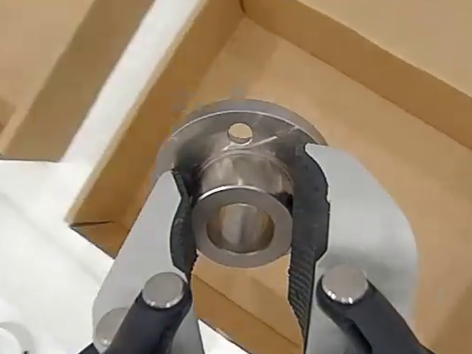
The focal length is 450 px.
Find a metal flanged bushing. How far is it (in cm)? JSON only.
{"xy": [233, 150], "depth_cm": 13.3}
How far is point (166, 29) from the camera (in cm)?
37.7
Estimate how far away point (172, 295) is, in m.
0.087
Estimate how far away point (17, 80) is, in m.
0.390
